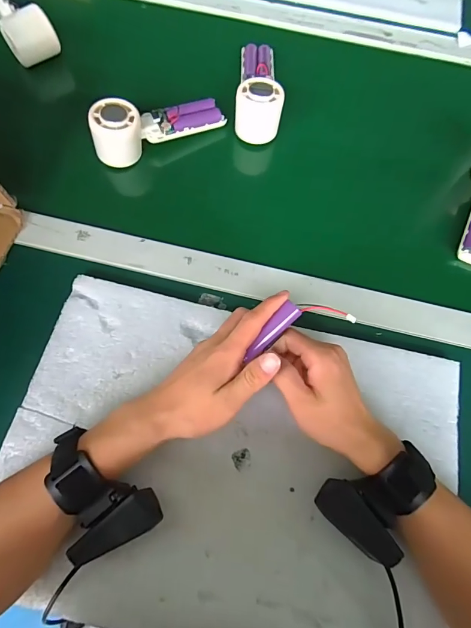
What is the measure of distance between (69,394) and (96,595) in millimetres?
163

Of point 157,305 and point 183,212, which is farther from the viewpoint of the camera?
point 183,212

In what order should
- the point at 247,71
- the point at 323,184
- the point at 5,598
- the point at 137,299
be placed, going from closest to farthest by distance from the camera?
the point at 5,598 < the point at 137,299 < the point at 247,71 < the point at 323,184

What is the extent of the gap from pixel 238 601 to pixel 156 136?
0.476 meters

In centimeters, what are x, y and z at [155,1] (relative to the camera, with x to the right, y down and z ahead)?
(-12.4, -48.6, 56.1)

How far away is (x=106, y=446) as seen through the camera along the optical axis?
28.6 centimetres

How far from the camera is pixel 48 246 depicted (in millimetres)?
411

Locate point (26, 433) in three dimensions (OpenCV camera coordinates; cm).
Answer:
(-19.0, 10.8, 33.9)

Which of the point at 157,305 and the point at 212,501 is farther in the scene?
the point at 157,305

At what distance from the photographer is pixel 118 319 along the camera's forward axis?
377 mm

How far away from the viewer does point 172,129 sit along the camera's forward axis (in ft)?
1.473

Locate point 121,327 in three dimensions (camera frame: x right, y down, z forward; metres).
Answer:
(-0.115, 0.013, 0.375)

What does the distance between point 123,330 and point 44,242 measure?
0.482ft

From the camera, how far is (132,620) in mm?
301

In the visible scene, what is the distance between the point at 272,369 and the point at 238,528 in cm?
15.0

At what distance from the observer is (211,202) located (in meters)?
0.541

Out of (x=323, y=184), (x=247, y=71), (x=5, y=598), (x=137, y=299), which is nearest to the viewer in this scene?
(x=5, y=598)

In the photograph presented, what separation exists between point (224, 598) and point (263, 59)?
0.611 metres

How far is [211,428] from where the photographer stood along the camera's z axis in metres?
0.289

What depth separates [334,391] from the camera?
30.1 centimetres

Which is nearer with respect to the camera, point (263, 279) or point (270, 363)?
point (270, 363)

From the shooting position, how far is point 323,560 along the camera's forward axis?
12.49 inches

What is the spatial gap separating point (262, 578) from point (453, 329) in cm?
30.7
